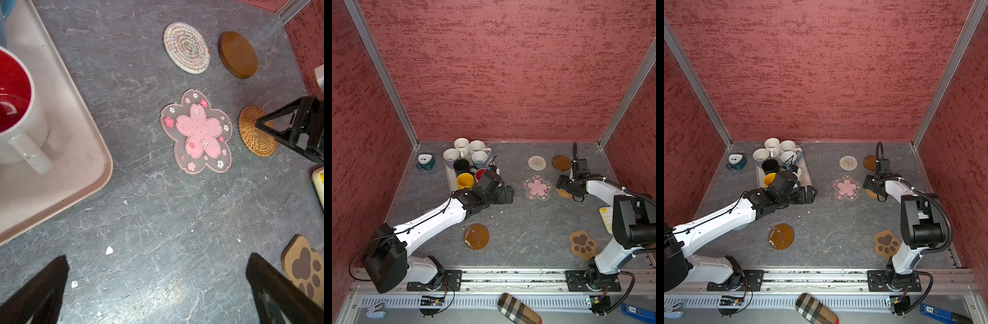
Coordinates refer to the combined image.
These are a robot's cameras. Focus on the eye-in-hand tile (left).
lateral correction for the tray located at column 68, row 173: Left
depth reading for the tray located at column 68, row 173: 0.231 metres
